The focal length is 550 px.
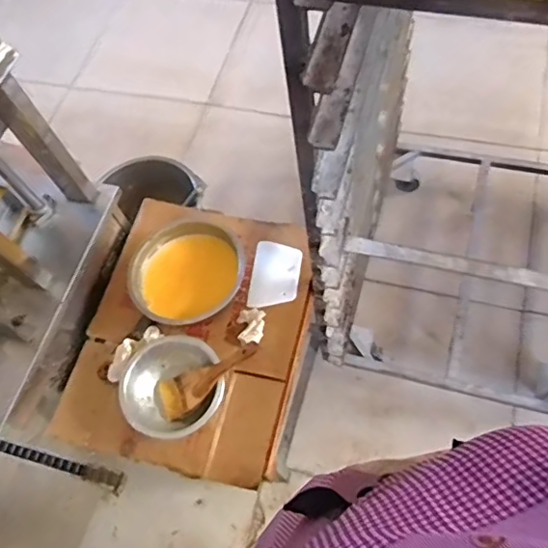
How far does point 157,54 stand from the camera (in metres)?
2.518

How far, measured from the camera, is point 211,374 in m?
0.957

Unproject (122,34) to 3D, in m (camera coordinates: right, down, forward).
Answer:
(-0.686, -1.083, 2.477)

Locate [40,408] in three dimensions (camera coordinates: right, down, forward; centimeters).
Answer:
(-47.0, 27.0, 110.0)

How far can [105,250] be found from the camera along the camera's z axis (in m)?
1.177

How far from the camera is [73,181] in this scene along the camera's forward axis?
1.059m

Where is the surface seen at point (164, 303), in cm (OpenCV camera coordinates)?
(-20.9, 5.6, 104.7)

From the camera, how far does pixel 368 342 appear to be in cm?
150.4

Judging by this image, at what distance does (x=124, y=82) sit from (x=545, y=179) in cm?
188.2

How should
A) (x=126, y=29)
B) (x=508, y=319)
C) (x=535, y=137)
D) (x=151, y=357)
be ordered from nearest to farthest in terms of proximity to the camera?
(x=151, y=357)
(x=508, y=319)
(x=535, y=137)
(x=126, y=29)

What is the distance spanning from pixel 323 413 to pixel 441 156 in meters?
0.897

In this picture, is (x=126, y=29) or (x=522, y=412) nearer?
(x=522, y=412)

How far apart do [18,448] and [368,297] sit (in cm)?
104.5

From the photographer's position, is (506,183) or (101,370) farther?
(506,183)

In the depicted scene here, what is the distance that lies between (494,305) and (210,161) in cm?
109.0

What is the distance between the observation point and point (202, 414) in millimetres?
1006

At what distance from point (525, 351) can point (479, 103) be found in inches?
34.42

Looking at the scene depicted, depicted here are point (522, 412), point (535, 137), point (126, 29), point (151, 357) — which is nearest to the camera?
point (151, 357)

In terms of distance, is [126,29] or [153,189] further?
[126,29]

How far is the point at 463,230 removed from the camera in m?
1.748

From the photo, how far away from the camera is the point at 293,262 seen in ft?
3.672

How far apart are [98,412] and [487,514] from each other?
866 mm

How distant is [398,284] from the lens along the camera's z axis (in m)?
1.656
